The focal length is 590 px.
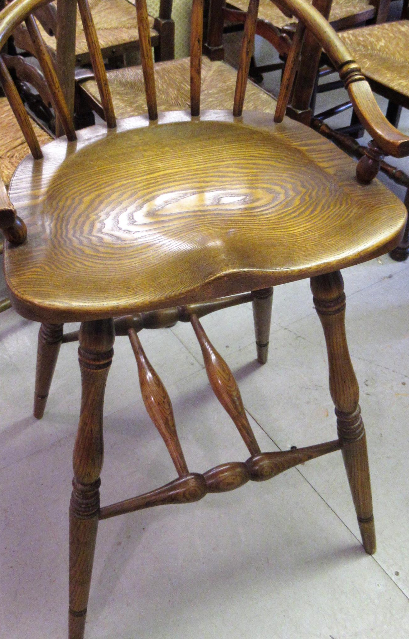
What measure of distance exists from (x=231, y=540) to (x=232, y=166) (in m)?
0.65

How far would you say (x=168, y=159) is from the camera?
90 centimetres

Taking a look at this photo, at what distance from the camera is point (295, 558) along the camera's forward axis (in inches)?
41.0

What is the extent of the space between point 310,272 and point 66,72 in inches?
28.6

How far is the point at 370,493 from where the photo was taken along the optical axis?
969 millimetres

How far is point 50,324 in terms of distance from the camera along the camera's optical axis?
104 cm

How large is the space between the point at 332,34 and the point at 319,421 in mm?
747

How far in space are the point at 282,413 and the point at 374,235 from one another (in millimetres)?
613

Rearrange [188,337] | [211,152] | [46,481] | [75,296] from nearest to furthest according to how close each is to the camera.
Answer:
[75,296], [211,152], [46,481], [188,337]

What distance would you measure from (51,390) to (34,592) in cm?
44

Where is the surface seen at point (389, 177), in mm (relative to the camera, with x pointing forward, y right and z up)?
(1620, 510, 391)

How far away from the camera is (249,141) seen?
0.94 meters

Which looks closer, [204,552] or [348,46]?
[204,552]

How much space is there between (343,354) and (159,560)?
499 millimetres

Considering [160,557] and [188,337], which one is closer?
[160,557]

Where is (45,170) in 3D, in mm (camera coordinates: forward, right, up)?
(868, -239, 224)

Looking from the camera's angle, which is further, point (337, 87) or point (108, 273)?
point (337, 87)

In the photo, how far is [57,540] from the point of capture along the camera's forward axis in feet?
3.49

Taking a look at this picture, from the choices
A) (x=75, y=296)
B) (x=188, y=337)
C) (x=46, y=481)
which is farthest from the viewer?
(x=188, y=337)

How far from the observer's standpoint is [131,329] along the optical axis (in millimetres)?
1030

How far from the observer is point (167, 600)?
0.99 meters

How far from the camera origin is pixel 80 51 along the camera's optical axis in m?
1.50

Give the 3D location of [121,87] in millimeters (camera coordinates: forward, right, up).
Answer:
(1368, -197, 550)
